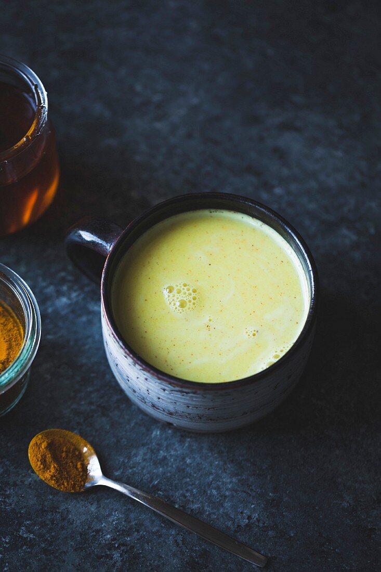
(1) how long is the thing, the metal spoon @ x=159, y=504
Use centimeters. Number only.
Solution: 12.0
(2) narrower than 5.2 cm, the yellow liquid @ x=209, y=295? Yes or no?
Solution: no
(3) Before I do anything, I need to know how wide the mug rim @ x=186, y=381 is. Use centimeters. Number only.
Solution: 9.6
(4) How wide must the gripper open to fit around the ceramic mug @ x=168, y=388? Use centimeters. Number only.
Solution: 10.5
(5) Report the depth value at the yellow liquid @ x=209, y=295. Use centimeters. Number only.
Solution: 51.4
